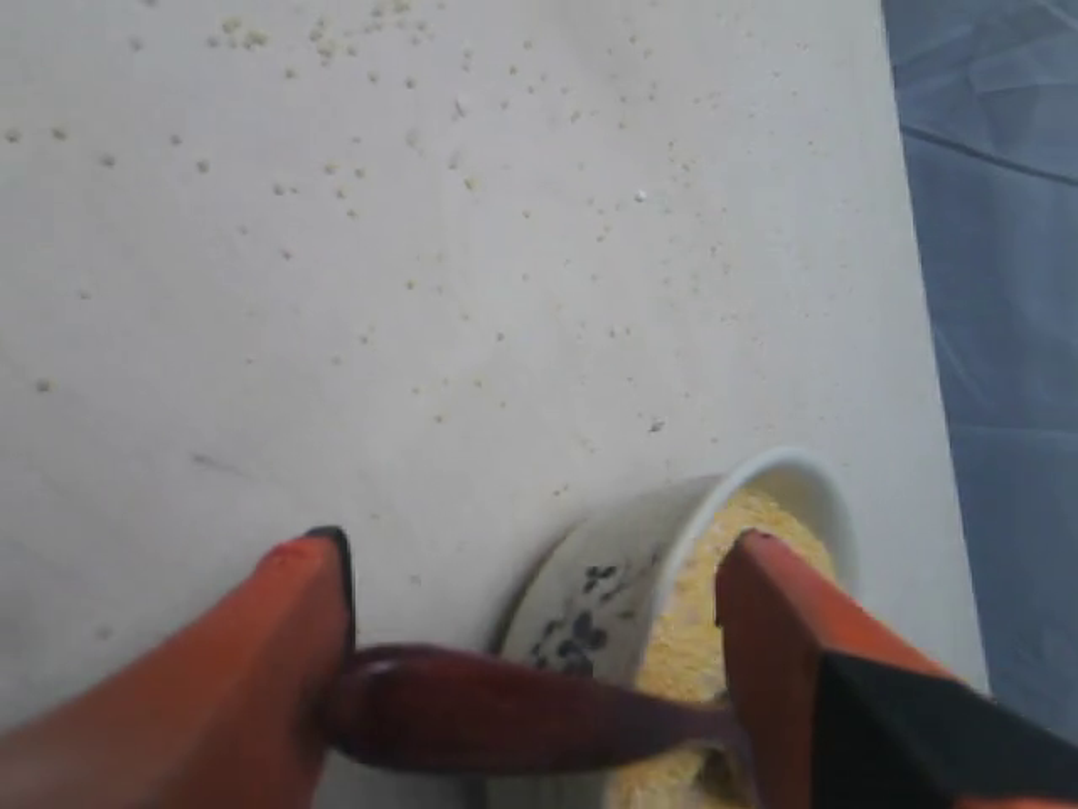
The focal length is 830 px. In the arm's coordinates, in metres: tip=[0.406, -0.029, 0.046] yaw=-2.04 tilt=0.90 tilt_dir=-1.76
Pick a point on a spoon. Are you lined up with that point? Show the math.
Spoon: pixel (490, 710)
Spot straight below the gripper: (319, 512)
Error right in the image ≈ -0.020 m (as if seen from straight overhead; perspective puts the point's pixel right of the landing spot)
Error up in the image ≈ -0.008 m
Image right, in the arm's axes = (cos(yaw), sin(yaw)) = (cos(-2.04), sin(-2.04)) = (-0.452, -0.892)
Image up, in the arm's axes = (-sin(yaw), cos(yaw)) = (0.892, -0.452)
Move = error right × image right + error up × image up = -0.020 × (-0.452, -0.892) + (-0.008) × (0.892, -0.452) = (0.002, 0.021) m
New position = tip + move = (0.406, -0.029) + (0.002, 0.021) = (0.408, -0.008) m
Length of the move = √(0.002² + 0.021²) = 0.021 m
Lined up (within 0.02 m)? 0.021 ≥ 0.02, so no
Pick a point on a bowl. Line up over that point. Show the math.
Bowl: pixel (593, 622)
Spot straight below the gripper: (319, 512)
Error right in the image ≈ 0.031 m
Error up in the image ≈ -0.020 m
Image right, in the arm's axes = (cos(yaw), sin(yaw)) = (cos(-2.04), sin(-2.04)) = (-0.452, -0.892)
Image up, in the arm's axes = (-sin(yaw), cos(yaw)) = (0.892, -0.452)
Move = error right × image right + error up × image up = 0.031 × (-0.452, -0.892) + (-0.020) × (0.892, -0.452) = (-0.032, -0.019) m
New position = tip + move = (0.406, -0.029) + (-0.032, -0.019) = (0.374, -0.048) m
Length of the move = √((-0.032)² + (-0.019)²) = 0.037 m
Lined up to begin with (within 0.02 m)? 0.037 ≥ 0.02, so no
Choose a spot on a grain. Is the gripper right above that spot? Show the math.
Grain: pixel (691, 648)
Spot straight below the gripper: (319, 512)
Error right in the image ≈ 0.056 m
Error up in the image ≈ -0.032 m
Image right, in the arm's axes = (cos(yaw), sin(yaw)) = (cos(-2.04), sin(-2.04)) = (-0.452, -0.892)
Image up, in the arm's axes = (-sin(yaw), cos(yaw)) = (0.892, -0.452)
Move = error right × image right + error up × image up = 0.056 × (-0.452, -0.892) + (-0.032) × (0.892, -0.452) = (-0.054, -0.035) m
New position = tip + move = (0.406, -0.029) + (-0.054, -0.035) = (0.352, -0.064) m
Length of the move = √((-0.054)² + (-0.035)²) = 0.064 m
Lined up (within 0.02 m)? 0.064 ≥ 0.02, so no
